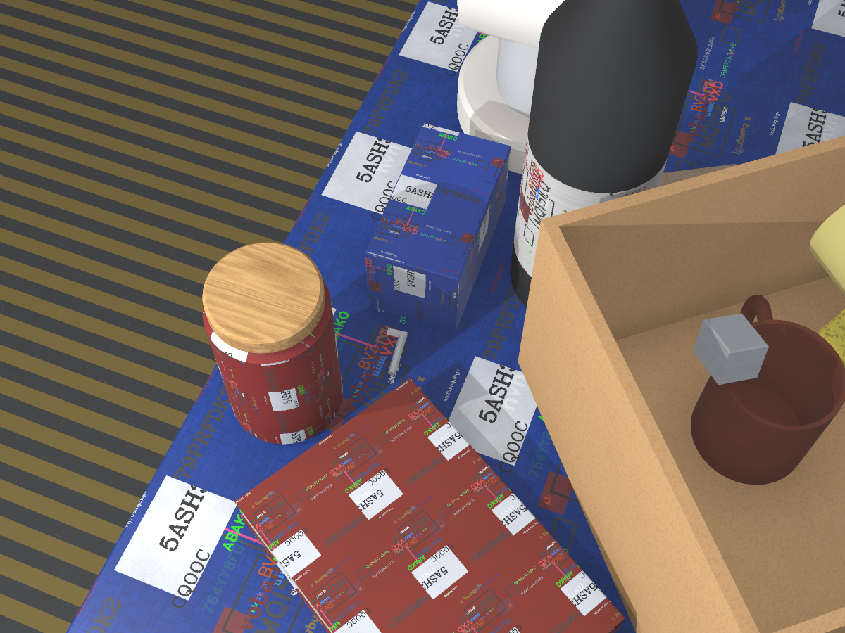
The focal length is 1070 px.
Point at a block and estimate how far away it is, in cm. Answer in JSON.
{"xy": [730, 349], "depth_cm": 62.1}
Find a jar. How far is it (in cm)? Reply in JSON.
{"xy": [274, 341], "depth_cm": 61.0}
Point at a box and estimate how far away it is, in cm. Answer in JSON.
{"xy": [437, 226], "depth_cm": 73.4}
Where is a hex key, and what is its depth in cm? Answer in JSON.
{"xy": [397, 349], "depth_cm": 75.9}
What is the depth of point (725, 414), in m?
0.663
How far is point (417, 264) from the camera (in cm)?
71.8
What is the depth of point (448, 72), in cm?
90.3
